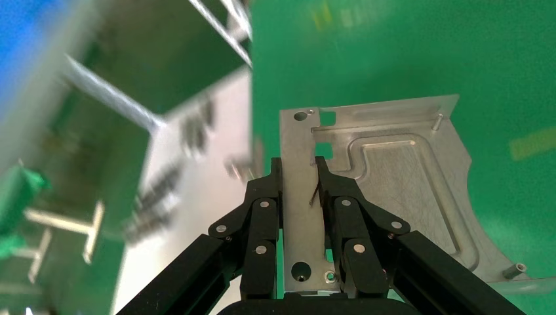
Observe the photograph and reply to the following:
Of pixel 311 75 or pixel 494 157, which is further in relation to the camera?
pixel 311 75

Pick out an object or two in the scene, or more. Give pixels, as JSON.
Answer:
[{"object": "embossed pan", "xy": [406, 177]}]

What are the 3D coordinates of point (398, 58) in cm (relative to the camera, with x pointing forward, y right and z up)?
(34.3, 14.5, 12.4)

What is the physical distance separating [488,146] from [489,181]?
34 millimetres

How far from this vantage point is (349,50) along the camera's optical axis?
0.385 m

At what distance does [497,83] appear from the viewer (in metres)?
0.274

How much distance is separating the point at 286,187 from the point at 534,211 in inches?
8.12

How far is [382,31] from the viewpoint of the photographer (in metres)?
0.372

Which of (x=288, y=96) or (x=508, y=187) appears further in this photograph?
(x=288, y=96)

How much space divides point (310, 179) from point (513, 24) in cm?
30.3

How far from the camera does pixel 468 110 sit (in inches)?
10.92

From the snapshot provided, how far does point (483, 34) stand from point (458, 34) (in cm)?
2.4

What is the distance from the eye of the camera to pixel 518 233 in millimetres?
218

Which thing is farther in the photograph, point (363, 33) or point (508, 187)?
point (363, 33)

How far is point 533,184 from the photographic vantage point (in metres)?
0.227

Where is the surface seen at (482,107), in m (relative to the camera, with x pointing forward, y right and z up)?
(0.272, 0.196, 0.051)

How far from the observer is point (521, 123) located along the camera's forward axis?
0.250 m

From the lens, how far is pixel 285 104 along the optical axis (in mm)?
398
